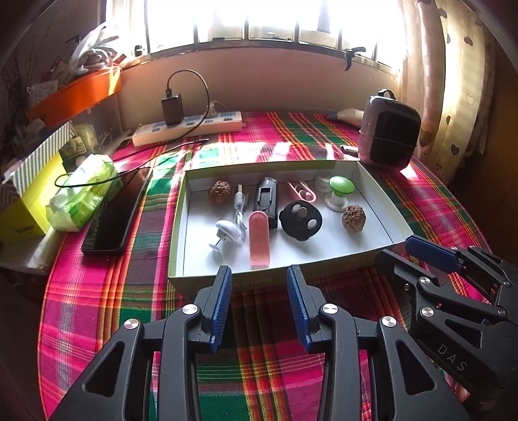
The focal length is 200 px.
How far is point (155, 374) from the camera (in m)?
0.111
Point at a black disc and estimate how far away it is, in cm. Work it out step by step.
Location: (300, 220)
Edge pixels: (286, 234), (314, 206)
Size in the image = sqrt((314 - 286)^2 + (234 - 206)^2) = 40 px
Physical size ≈ 4.1 cm
Distance = focal length * physical size / size in the image = 200 * 4.1 / 40 = 20.5 cm
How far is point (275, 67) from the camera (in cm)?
43.6
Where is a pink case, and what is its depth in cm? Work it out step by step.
Location: (259, 237)
Edge pixels: (248, 240), (269, 239)
Size in the image = sqrt((269 - 248)^2 + (240 - 239)^2) = 21 px
Physical size ≈ 1.8 cm
Distance = focal length * physical size / size in the image = 200 * 1.8 / 21 = 17.1 cm
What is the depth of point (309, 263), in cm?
14.9
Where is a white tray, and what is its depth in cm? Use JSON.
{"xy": [378, 191], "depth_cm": 22.2}
